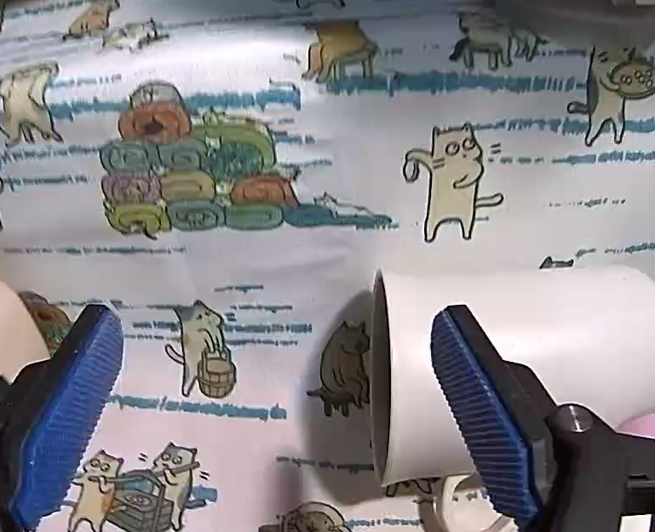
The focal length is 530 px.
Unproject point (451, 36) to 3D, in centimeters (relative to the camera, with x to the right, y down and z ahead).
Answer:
(4.4, -7.7, 16.4)

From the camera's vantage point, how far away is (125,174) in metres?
0.181

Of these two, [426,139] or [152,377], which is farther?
[152,377]

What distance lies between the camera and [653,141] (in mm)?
186

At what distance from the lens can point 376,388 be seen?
0.231 m

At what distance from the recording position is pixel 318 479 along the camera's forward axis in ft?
0.672

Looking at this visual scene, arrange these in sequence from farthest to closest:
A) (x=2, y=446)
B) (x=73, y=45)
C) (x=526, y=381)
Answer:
(x=73, y=45) > (x=526, y=381) > (x=2, y=446)

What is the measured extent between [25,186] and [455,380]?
17.3 centimetres

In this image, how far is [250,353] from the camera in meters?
0.240

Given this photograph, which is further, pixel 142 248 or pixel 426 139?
pixel 142 248

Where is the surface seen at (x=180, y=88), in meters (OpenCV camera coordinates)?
(-0.049, -0.059, 0.162)

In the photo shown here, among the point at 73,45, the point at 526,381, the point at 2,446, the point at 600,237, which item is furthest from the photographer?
the point at 600,237

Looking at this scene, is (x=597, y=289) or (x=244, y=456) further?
(x=244, y=456)

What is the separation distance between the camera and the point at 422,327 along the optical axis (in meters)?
0.164

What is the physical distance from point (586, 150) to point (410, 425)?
124 mm

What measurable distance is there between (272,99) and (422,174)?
2.44 inches

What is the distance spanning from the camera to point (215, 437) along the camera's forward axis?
21.9cm

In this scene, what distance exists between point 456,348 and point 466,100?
0.098 m

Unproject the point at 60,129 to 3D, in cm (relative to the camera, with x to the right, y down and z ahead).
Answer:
(-9.7, -4.7, 16.7)

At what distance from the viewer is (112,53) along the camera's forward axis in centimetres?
16.8

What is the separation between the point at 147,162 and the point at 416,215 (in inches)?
4.10

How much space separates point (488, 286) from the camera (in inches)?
7.15
